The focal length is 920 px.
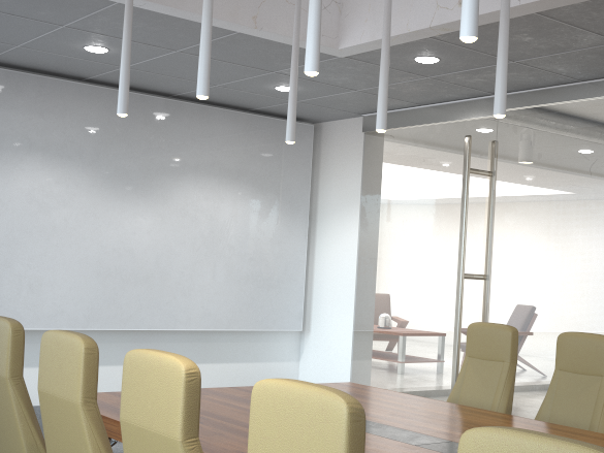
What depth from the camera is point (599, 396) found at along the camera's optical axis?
559 cm

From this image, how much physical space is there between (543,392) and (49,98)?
547 cm

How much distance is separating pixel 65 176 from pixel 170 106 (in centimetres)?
141

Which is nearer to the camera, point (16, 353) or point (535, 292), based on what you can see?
point (16, 353)

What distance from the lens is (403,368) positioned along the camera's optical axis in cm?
962

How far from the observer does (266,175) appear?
1060cm

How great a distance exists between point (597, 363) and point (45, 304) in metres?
5.51

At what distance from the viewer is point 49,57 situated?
333 inches

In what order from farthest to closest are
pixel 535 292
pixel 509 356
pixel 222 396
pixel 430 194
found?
1. pixel 430 194
2. pixel 535 292
3. pixel 509 356
4. pixel 222 396

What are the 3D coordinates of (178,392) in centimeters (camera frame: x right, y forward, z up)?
(-39, 292, -53)

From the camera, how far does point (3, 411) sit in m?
4.27

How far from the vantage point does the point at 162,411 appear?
9.79 feet

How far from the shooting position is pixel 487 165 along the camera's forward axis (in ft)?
29.2

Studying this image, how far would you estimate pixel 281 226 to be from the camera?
1072 cm

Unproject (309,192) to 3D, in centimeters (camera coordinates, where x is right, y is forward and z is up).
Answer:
(9, 1097, 41)

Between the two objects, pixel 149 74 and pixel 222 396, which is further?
pixel 149 74

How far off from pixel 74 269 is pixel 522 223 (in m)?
4.41

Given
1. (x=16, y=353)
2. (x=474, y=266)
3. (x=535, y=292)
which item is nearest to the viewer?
(x=16, y=353)

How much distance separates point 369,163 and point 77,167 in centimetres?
318

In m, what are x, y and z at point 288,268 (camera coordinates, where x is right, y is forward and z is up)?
(-0.16, 10.78, -0.50)

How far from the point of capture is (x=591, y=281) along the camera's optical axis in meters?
7.83

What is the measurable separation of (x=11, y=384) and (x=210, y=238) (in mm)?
6027

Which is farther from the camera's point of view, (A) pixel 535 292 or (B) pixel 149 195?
(B) pixel 149 195
